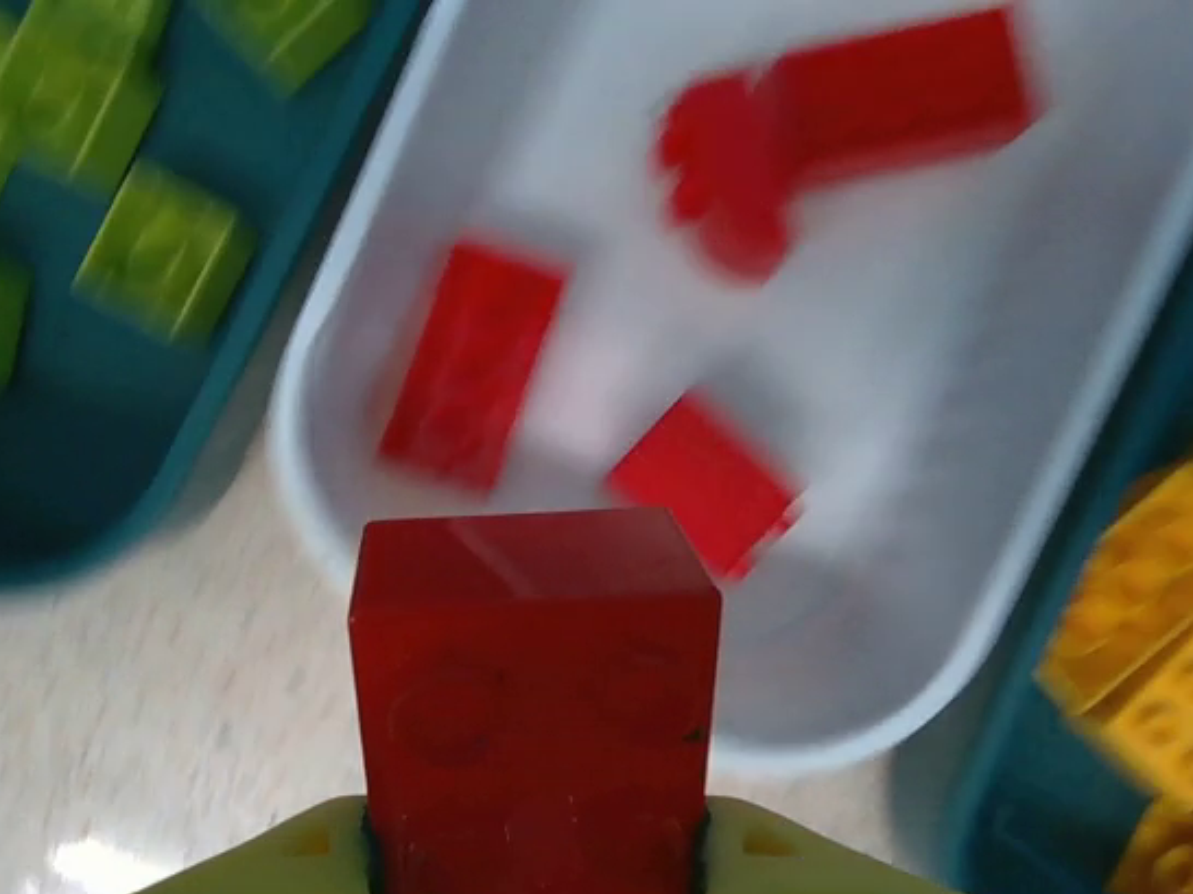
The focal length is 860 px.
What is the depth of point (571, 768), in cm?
7.4
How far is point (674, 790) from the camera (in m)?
0.076
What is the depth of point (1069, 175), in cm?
22.7
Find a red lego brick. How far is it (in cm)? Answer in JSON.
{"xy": [536, 722], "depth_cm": 7.3}
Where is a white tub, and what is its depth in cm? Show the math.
Location: (339, 471)
Endpoints: (392, 104), (1093, 443)
Apparent size = sqrt((1093 - 392)^2 + (443 - 104)^2) = 779 px
Real size ≈ 16.8 cm
Distance from the camera = focal length * real size / apparent size = 860 * 16.8 / 779 = 18.5 cm
